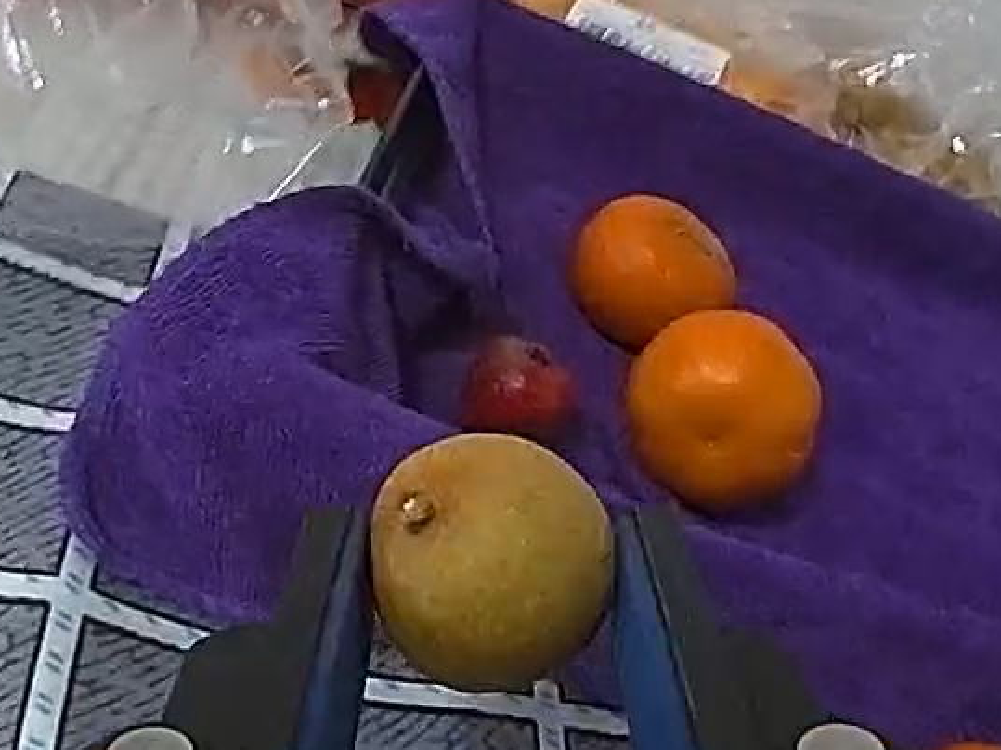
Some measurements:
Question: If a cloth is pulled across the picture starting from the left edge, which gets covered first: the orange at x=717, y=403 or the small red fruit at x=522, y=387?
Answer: The small red fruit

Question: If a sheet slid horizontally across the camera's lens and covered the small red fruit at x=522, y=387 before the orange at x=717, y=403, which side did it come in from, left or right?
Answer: Left

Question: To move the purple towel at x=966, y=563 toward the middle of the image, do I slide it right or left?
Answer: Left

